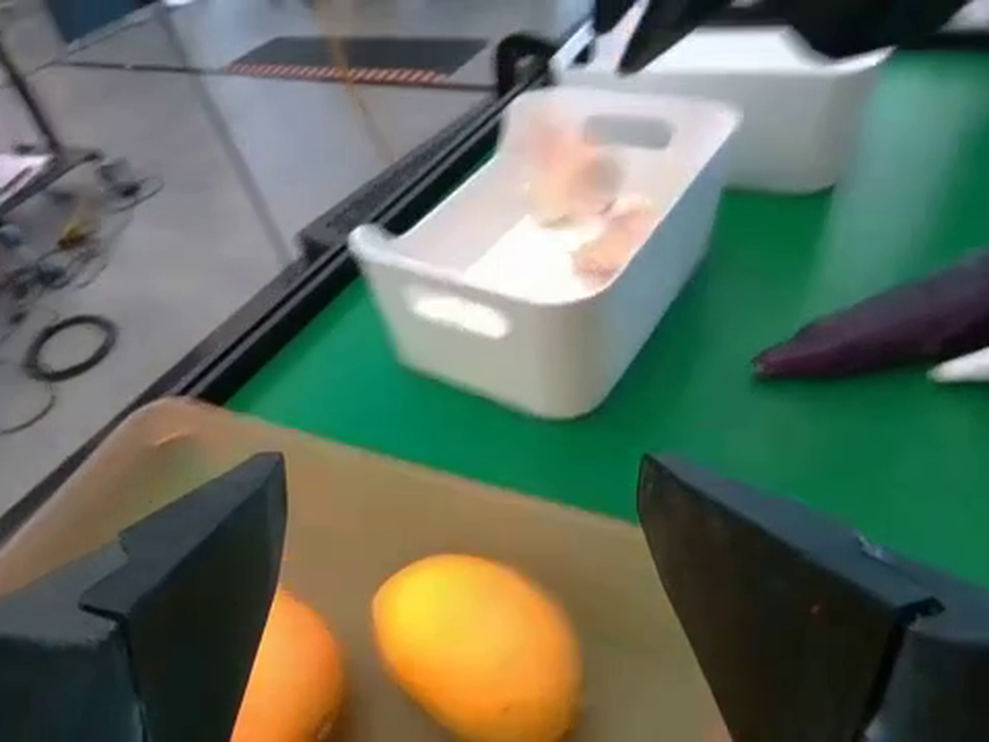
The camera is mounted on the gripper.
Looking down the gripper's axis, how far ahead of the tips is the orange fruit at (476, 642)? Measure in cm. 7.5
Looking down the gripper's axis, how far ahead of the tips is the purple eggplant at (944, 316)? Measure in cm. 19.8
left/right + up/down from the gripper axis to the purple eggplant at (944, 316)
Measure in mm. right by 236, down by 21
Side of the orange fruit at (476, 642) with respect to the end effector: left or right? right
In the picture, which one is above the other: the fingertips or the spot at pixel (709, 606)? the fingertips
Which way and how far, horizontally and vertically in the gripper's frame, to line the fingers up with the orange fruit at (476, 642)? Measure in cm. right by 1.3, down by 9.6
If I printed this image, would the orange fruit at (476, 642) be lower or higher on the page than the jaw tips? lower
